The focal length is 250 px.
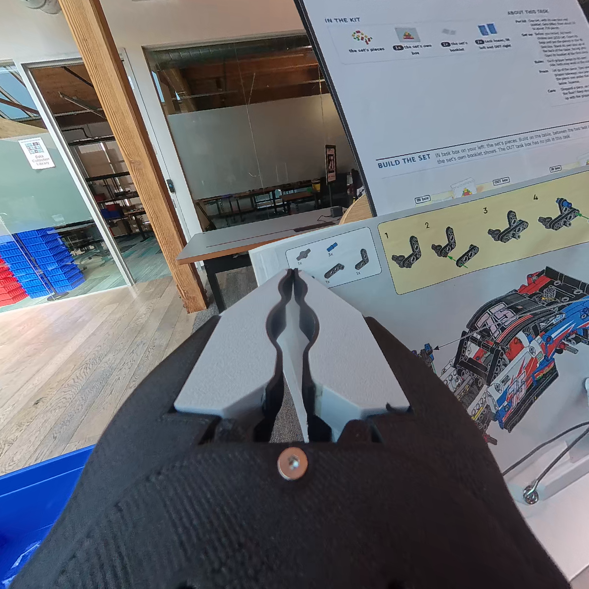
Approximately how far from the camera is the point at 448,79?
19.1 centimetres

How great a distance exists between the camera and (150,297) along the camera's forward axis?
9.481 ft

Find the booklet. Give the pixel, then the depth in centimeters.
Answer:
(446, 318), 16.2 centimeters

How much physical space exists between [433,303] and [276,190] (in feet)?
11.524

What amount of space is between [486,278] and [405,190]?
81mm

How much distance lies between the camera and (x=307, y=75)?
2.925m

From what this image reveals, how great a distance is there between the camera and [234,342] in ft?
0.277

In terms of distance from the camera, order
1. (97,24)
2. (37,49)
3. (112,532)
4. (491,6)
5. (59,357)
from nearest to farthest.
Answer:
(112,532)
(491,6)
(97,24)
(59,357)
(37,49)

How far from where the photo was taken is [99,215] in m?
3.005

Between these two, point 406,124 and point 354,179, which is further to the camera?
point 354,179

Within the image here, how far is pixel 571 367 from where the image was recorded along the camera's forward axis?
0.176 metres

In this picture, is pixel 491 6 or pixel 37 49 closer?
pixel 491 6

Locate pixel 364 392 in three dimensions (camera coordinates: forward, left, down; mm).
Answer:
(68, -19, 27)

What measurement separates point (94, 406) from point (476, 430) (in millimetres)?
1980

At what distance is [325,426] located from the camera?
15.2cm

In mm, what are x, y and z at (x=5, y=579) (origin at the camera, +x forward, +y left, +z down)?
(292, 342, 336)

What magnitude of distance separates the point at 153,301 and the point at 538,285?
3.159 m

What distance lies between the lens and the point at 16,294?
3.562m
